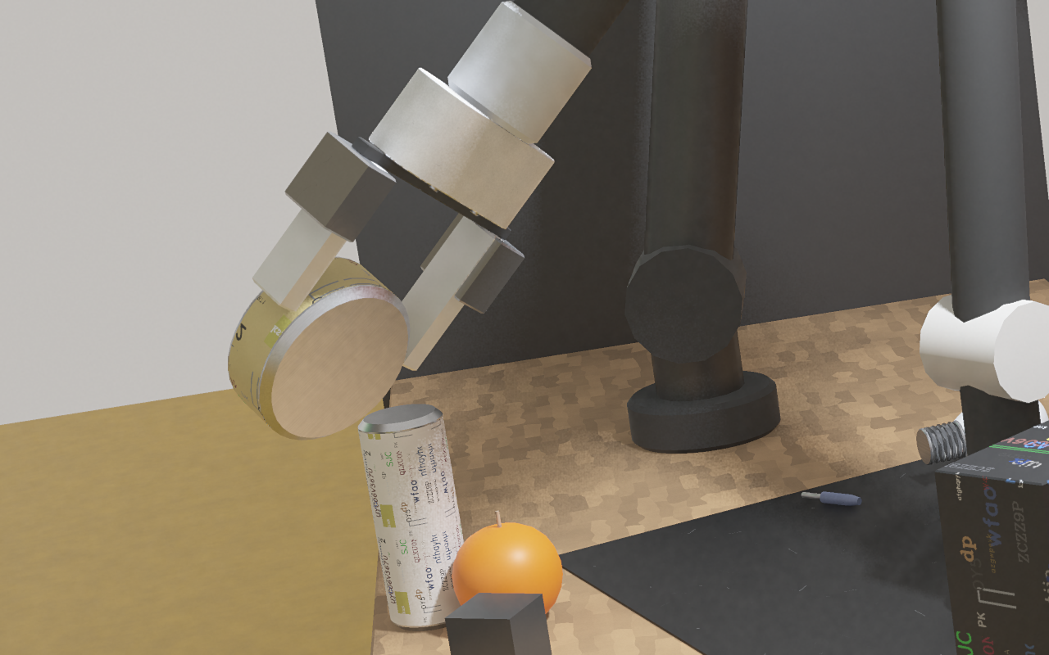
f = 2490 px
Q: Quick check: how far is the spot at [912, 515] from the plug at [834, 498], in metres? Format: JSON
A: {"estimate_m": 0.06}
Q: Say the depth of the can at [320, 353]. [metres] Format: JSON
A: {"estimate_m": 1.14}
Q: Give the depth of the spot at [406, 582] relative to the camera. [metres] Format: JSON
A: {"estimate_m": 1.53}
